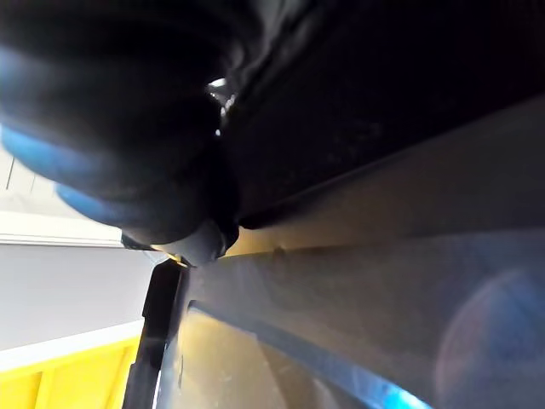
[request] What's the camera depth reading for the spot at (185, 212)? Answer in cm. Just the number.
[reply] 6.2
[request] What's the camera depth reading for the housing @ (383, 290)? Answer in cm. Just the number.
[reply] 5.3
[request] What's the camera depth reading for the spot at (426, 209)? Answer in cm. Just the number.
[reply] 4.6
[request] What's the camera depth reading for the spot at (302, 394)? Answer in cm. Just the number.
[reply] 6.2
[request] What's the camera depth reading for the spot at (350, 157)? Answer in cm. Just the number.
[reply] 5.7
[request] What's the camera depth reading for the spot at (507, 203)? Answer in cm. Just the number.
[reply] 3.5
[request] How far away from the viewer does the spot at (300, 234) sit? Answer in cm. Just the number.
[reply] 7.0
